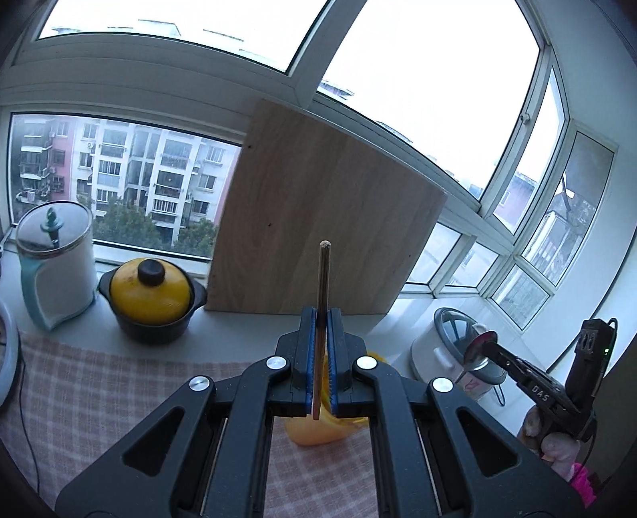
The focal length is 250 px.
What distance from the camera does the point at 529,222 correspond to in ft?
3.75

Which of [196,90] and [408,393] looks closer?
[408,393]

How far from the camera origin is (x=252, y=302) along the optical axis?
50.7 centimetres

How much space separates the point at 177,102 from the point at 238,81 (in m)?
0.10

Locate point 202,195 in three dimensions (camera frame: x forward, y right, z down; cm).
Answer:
(48.2, -25.1, -13.6)

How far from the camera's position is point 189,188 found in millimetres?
459

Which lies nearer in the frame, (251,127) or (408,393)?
(408,393)

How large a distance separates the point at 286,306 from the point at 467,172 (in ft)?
2.58

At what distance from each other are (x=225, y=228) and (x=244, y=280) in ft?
0.38

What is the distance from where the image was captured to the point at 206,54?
257 mm

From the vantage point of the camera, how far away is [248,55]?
30.3cm

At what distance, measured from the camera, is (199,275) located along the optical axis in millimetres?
515

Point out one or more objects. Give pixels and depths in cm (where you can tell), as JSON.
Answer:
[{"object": "chopstick", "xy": [323, 275]}, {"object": "spoon", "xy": [477, 351], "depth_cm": 22.3}]

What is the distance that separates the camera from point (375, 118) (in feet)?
1.69

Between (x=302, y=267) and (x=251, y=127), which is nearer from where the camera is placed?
(x=251, y=127)

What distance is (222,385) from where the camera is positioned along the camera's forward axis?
0.238ft

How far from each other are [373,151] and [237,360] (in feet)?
1.56

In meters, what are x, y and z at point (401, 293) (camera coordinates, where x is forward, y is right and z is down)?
(0.931, 0.328, 0.137)
